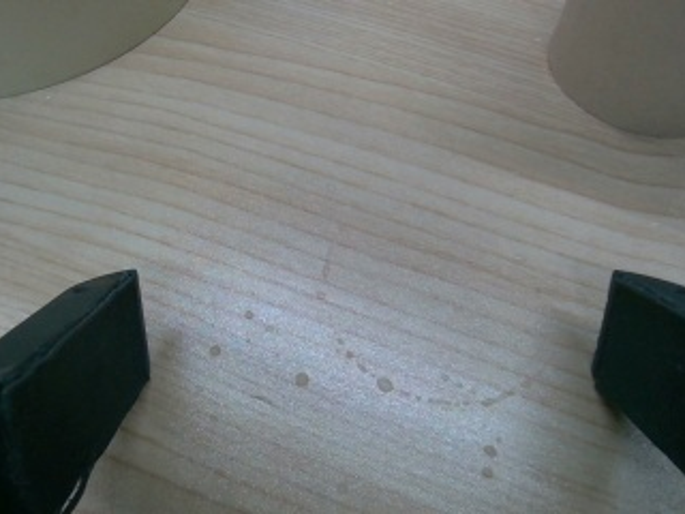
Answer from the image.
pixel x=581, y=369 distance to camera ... 4 inches
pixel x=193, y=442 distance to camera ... 4 inches
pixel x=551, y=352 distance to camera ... 4 inches
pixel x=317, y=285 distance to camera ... 4 inches
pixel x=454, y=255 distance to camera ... 4 inches
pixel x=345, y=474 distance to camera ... 4 inches
